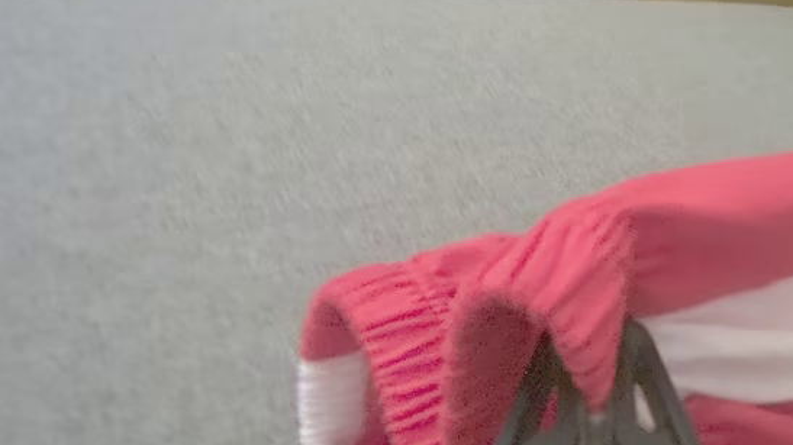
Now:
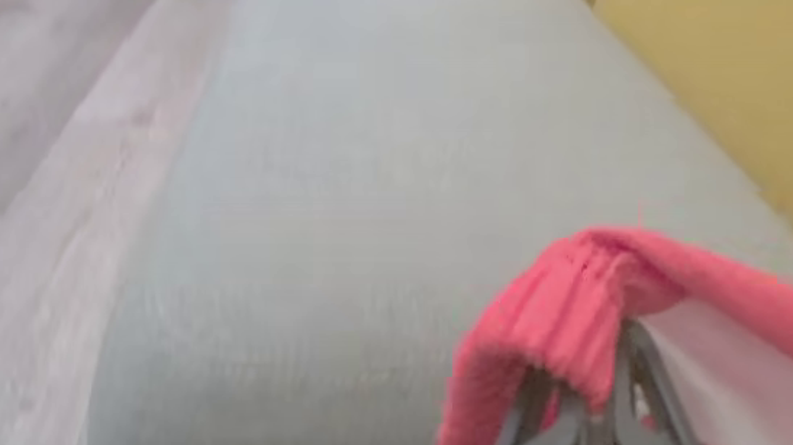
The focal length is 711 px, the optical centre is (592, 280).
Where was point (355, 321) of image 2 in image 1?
out of view
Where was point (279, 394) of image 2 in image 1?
out of view
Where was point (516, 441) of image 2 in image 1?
on the gripper
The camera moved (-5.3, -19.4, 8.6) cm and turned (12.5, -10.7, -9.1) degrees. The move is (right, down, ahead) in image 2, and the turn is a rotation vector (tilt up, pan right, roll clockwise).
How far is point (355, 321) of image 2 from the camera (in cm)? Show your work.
Match in image 1: out of view, so can't triangulate
Depth by eye ≈ 42.0 cm
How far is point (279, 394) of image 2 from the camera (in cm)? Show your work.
Match in image 1: out of view, so can't triangulate
Depth by eye ≈ 39.3 cm
